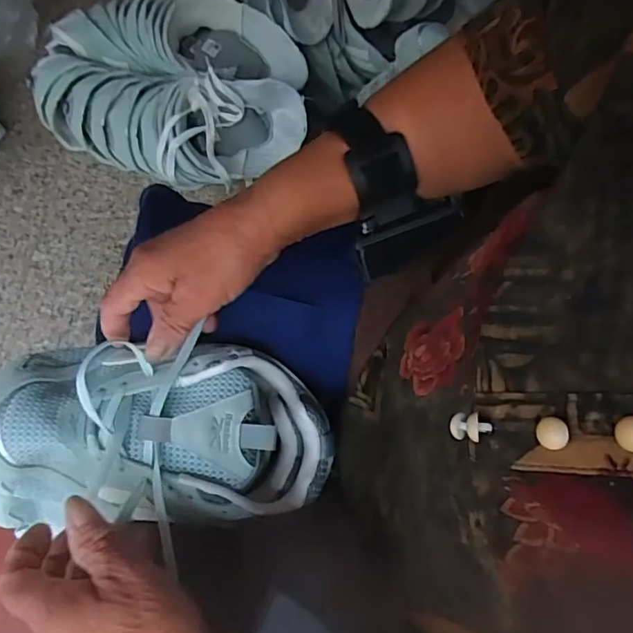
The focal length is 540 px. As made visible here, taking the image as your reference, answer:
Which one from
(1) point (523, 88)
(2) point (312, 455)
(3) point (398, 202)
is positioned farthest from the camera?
(2) point (312, 455)

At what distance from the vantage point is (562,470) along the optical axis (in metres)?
0.19

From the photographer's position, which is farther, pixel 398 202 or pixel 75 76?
pixel 75 76

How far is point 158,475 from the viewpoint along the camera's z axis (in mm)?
346

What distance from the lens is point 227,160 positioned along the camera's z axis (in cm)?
91.3

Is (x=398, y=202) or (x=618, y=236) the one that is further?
(x=398, y=202)

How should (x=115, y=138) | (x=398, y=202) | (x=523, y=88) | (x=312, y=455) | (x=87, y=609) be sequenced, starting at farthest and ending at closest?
1. (x=115, y=138)
2. (x=312, y=455)
3. (x=398, y=202)
4. (x=523, y=88)
5. (x=87, y=609)

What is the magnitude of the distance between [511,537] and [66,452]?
0.937 ft

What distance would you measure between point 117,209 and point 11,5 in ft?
1.50

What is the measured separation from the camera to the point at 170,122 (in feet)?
2.73

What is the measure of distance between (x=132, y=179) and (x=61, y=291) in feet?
0.77

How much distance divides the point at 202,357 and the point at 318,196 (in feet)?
0.44

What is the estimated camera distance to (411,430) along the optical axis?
1.065 ft

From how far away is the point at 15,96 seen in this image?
3.388 feet

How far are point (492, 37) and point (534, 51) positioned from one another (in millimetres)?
23

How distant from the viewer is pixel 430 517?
0.30 meters

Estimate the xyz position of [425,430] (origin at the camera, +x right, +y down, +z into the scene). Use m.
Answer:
(0.062, 0.066, 0.317)

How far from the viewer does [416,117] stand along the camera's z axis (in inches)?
12.06

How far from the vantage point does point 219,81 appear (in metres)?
0.82

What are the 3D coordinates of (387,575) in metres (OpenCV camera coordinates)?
(0.041, 0.153, 0.325)

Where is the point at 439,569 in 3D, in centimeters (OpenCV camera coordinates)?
(6.6, 13.5, 29.5)

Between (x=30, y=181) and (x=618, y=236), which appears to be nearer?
(x=618, y=236)

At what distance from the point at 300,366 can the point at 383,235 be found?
12.5cm
